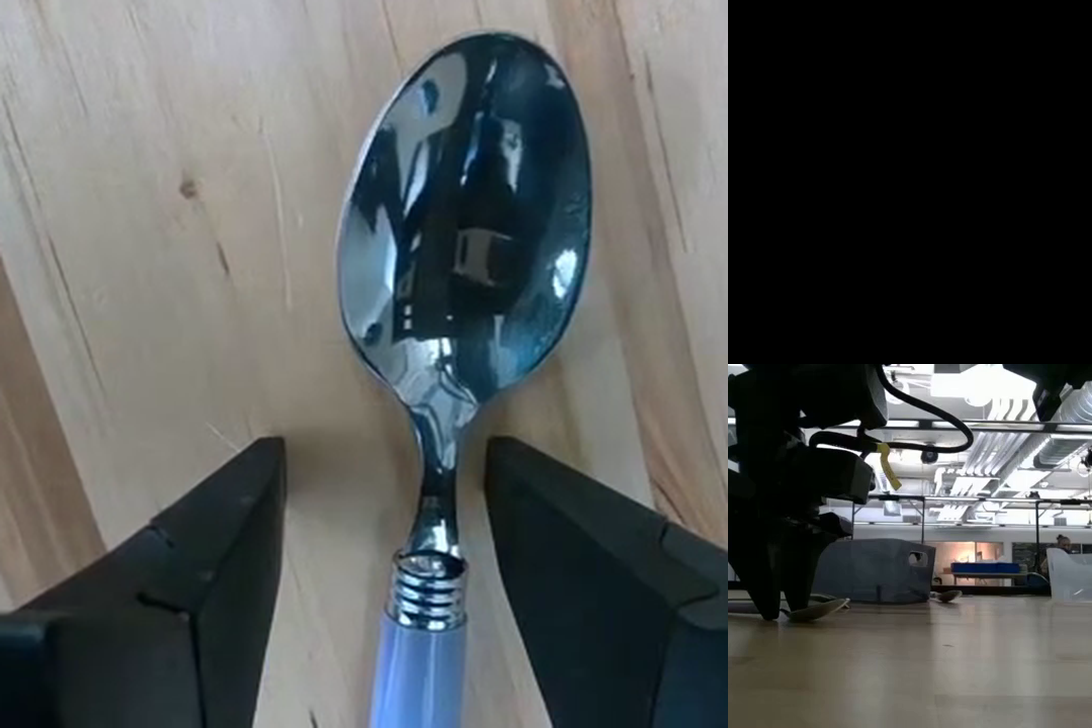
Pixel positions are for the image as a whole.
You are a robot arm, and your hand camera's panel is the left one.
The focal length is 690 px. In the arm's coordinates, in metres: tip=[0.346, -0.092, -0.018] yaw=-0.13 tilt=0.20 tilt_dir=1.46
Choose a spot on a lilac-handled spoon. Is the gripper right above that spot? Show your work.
Lilac-handled spoon: pixel (463, 325)
Going straight down, the gripper lands at: (392, 471)
Error right in the picture ≈ 0.008 m
Error up in the picture ≈ 0.024 m
Picture right, in the arm's axes = (cos(yaw), sin(yaw)) = (cos(-0.13), sin(-0.13)) = (0.992, -0.130)
Picture up, in the arm's axes = (-sin(yaw), cos(yaw)) = (0.130, 0.992)
Move = error right × picture right + error up × picture up = 0.008 × (0.992, -0.130) + 0.024 × (0.130, 0.992) = (0.011, 0.023) m
Goal = tip + move = (0.346, -0.092) + (0.011, 0.023) = (0.357, -0.069) m
Distance to move = √(0.011² + 0.023²) = 0.025 m
Lined up (within 0.02 m)? 0.025 ≥ 0.02, so no
